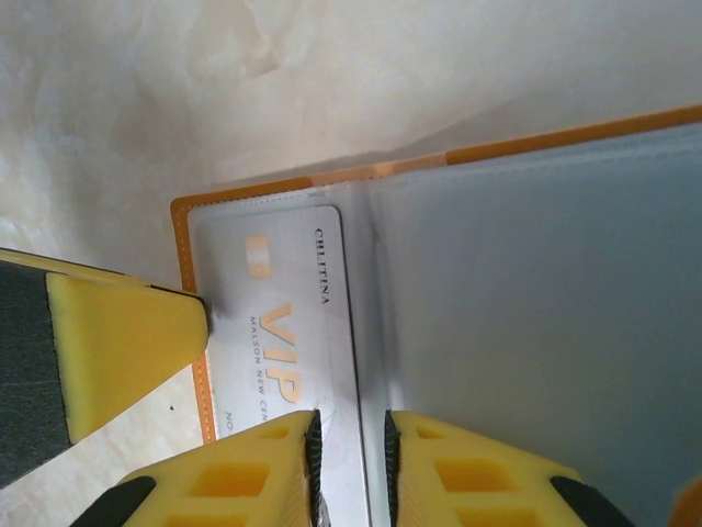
**Question:** So how far away from us is the spot at pixel (347, 127) in this picture?
1) 10.4 centimeters 2) 1.5 centimeters 3) 2.8 centimeters 4) 5.4 centimeters
**Answer:** 1

**Question:** So how far away from us is the spot at pixel (253, 202) in this picture?
1) 11.5 centimeters 2) 6.3 centimeters
**Answer:** 1

**Question:** So how far away from us is the spot at pixel (380, 23) in this picture?
1) 9.4 centimeters 2) 13.8 centimeters
**Answer:** 1

**Question:** So how far away from us is the spot at pixel (403, 111) in this picture?
1) 14.1 centimeters 2) 9.5 centimeters
**Answer:** 2

**Question:** So how far away from us is the spot at pixel (44, 209) in this picture?
1) 12.8 centimeters 2) 20.0 centimeters 3) 8.2 centimeters 4) 5.2 centimeters
**Answer:** 2

**Question:** So how far away from us is the spot at pixel (283, 73) in this picture?
1) 3.6 centimeters 2) 19.5 centimeters 3) 6.3 centimeters 4) 11.1 centimeters
**Answer:** 4

**Question:** Could you work out the distance between the spot at pixel (347, 127) and the spot at pixel (403, 111)?
1) 2.9 centimeters 2) 1.5 centimeters
**Answer:** 2

**Question:** camera to the spot at pixel (313, 109) distance pls
1) 4.7 centimeters 2) 7.1 centimeters 3) 3.1 centimeters 4) 10.8 centimeters
**Answer:** 4

